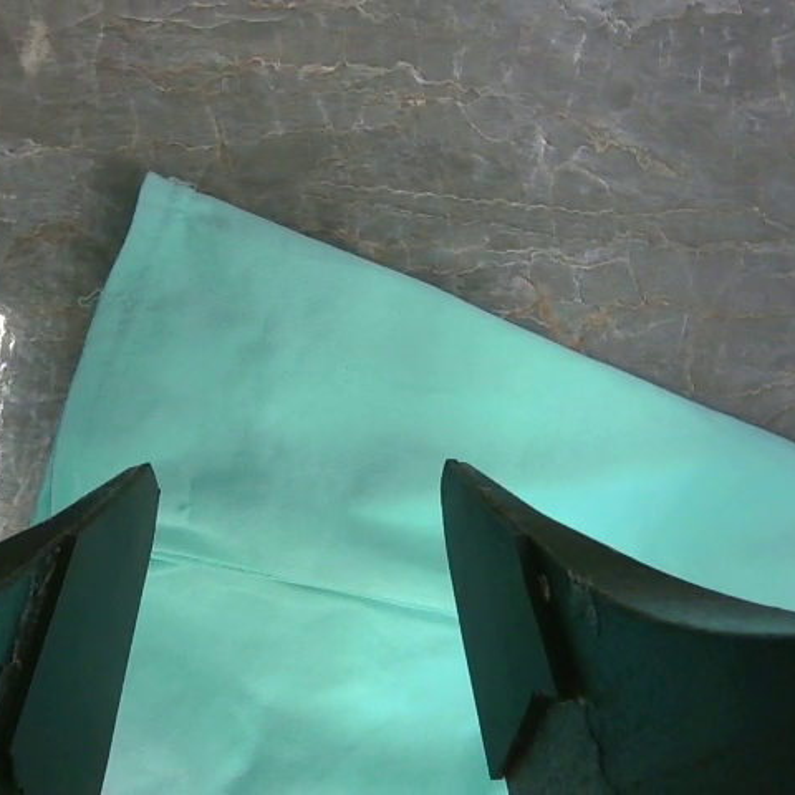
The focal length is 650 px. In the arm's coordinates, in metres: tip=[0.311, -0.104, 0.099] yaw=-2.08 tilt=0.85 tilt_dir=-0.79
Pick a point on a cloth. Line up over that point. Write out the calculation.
Cloth: pixel (297, 385)
Going straight down, the gripper lands at: (232, 438)
Error right in the picture ≈ 0.023 m
Error up in the picture ≈ 0.018 m
Picture right, in the arm's axes = (cos(yaw), sin(yaw)) = (cos(-2.08), sin(-2.08)) = (-0.487, -0.873)
Picture up, in the arm's axes = (-sin(yaw), cos(yaw)) = (0.873, -0.487)
Move = error right × picture right + error up × picture up = 0.023 × (-0.487, -0.873) + 0.018 × (0.873, -0.487) = (0.005, -0.029) m
Goal = tip + move = (0.311, -0.104) + (0.005, -0.029) = (0.316, -0.133) m
Length of the move = √(0.005² + (-0.029)²) = 0.029 m
Already lined up (within 0.02 m)? 0.029 ≥ 0.02, so no
